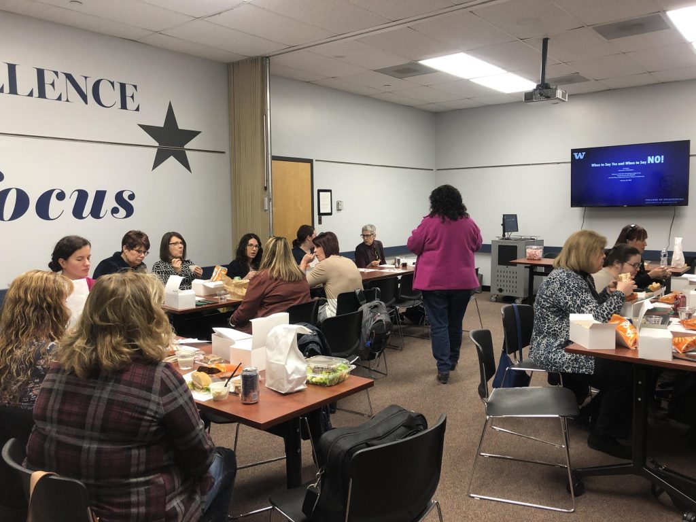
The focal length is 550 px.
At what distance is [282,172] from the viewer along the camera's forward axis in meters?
6.87

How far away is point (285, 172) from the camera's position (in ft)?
22.7

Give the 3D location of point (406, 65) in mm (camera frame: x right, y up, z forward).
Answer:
(696, 2315, 6484)

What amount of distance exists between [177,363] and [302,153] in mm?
4908

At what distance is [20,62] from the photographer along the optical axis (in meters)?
4.59

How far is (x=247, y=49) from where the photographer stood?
18.8ft

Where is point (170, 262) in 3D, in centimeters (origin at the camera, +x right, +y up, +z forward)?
(-163, -1, 504)

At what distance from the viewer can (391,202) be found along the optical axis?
29.2 ft

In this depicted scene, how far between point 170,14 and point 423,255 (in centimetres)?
297

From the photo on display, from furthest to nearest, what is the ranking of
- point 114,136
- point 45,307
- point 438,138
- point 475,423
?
point 438,138 → point 114,136 → point 475,423 → point 45,307

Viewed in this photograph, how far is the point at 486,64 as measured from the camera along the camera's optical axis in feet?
21.3

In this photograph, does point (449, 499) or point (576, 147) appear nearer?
point (449, 499)

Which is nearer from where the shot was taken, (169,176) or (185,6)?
(185,6)

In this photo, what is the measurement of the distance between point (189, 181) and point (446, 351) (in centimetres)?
336

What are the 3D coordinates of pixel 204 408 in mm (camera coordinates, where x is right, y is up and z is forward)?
(-571, -590, 2186)

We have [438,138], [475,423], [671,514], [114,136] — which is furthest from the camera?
[438,138]

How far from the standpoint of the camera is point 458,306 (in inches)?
183

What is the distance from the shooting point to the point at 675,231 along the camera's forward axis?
7.61m

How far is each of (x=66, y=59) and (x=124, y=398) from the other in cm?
443

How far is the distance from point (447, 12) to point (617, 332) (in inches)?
127

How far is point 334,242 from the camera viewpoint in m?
4.78

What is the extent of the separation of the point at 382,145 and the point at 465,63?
7.81ft

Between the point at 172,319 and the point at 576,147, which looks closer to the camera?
the point at 172,319
